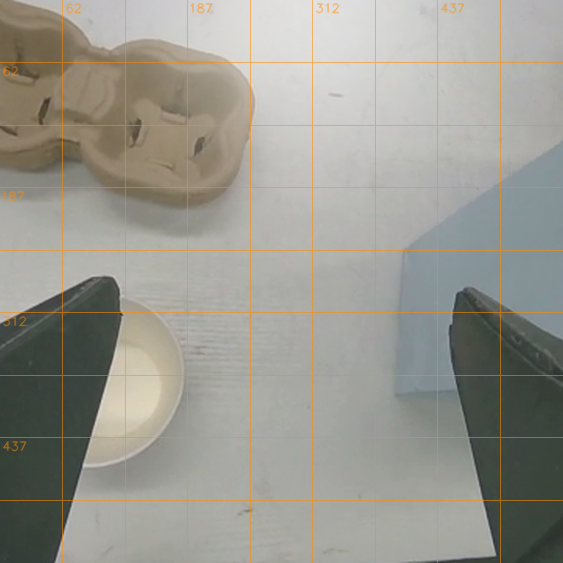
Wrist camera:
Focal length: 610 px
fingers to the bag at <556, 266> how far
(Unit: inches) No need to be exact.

Close to 6 in.

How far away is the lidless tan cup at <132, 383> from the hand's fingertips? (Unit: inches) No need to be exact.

Distance is 11 in.

